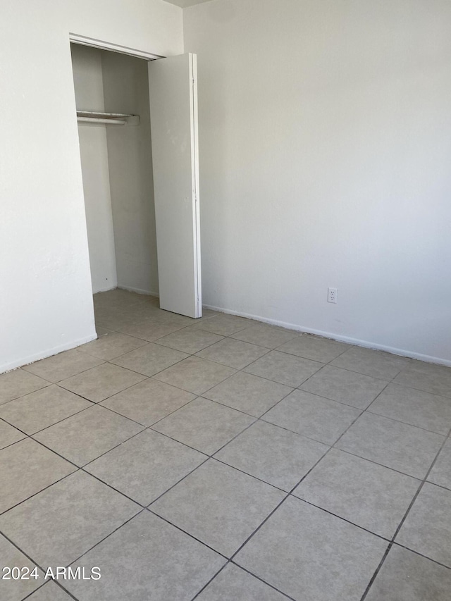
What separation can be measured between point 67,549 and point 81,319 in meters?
1.98

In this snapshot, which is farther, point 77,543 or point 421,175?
point 421,175

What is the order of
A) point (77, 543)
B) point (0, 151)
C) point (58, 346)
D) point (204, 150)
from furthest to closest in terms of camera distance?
point (204, 150) > point (58, 346) > point (0, 151) > point (77, 543)

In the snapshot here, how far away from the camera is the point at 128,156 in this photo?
443cm

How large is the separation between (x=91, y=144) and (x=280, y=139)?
2.05 metres

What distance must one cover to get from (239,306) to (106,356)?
1294 millimetres

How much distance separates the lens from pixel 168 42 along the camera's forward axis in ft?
11.9

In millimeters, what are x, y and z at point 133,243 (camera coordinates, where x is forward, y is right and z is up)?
(4648, -942, 585)

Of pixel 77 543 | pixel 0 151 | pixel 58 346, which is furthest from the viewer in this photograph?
pixel 58 346

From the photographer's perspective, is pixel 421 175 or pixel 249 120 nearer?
pixel 421 175

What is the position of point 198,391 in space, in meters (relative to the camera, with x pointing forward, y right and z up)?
(2.65, -0.16, -0.53)

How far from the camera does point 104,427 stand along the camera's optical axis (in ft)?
7.54

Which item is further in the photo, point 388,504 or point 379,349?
point 379,349

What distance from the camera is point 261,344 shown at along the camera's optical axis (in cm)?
336

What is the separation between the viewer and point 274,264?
3648 mm

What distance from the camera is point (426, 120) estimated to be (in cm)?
275

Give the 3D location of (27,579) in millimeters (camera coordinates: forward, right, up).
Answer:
(1458, -635, -896)

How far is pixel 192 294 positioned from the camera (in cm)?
385

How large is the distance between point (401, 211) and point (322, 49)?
1.22 m

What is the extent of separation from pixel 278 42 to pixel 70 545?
10.8ft

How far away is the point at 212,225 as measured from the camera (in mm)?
3965

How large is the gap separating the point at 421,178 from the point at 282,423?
1.75 meters

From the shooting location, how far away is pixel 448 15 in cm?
258
